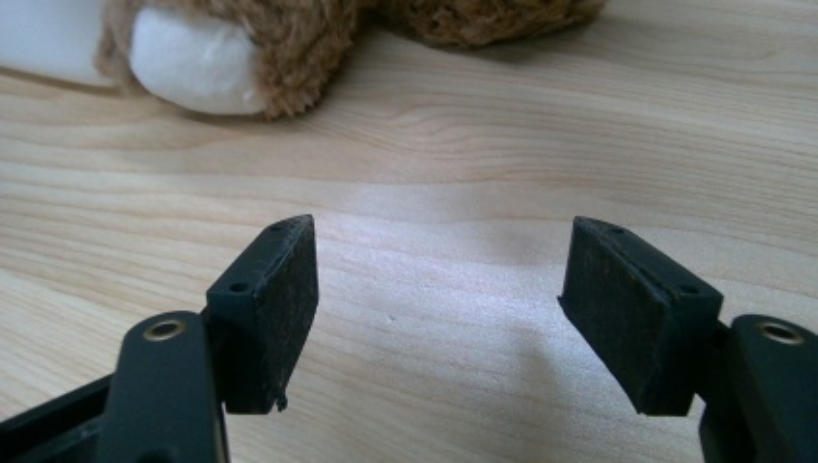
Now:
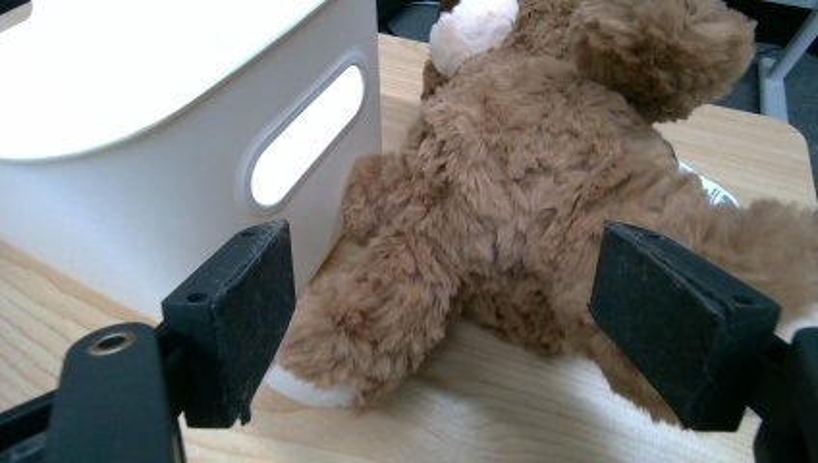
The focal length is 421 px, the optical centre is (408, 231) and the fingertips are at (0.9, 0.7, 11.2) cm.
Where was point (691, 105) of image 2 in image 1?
out of view
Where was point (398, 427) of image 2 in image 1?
[330, 144]
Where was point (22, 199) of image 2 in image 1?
out of view
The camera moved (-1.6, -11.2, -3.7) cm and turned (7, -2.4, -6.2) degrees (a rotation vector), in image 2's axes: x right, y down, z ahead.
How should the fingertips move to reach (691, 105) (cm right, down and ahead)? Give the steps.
Same point in image 1: out of view, so can't triangulate
Estimated depth ≈ 16.3 cm
Right of the camera = (x - centre x) · depth / focal length = (691 - 408) · 16.3 / 421 = 11.0 cm
Down from the camera = (y - centre y) · depth / focal length = (105 - 231) · 16.3 / 421 = -4.9 cm
From the fingertips = (right, down, depth) - fingertips = (11.0, -4.9, 16.3) - (0.9, 0.7, 11.2) = (10.1, -5.6, 5.1) cm
Is that point where the fingertips would close? no
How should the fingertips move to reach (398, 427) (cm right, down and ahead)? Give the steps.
Same point in image 1: (330, 144)
Lens distortion: small
Corrected for the turn = (330, 144) rotated by (-7, 2.4, 6.2) degrees = (356, 190)
Parallax in y = 190 - 427 = -237 px
Pixels from centre = 190 - 231 = -41 px
Depth = (focal length · move down - pixels from centre · move ahead) / parallax = (421 · (-11.2) - (-41) · (-3.7)) / (-237) = (-4715.2 - 151.7) / (-237) = -4866.9 / (-237) = 20.5 cm
Right of the camera = (x - centre x) · depth / focal length = (398 - 408) · 20.5 / 421 = -0.5 cm
Down from the camera = (y - centre y) · depth / focal length = (427 - 231) · 20.5 / 421 = 9.5 cm
From the fingertips = (right, down, depth) - fingertips = (-0.5, 9.5, 20.5) - (0.9, 0.7, 11.2) = (-1.4, 8.8, 9.3) cm
Is that point where the fingertips would close? no
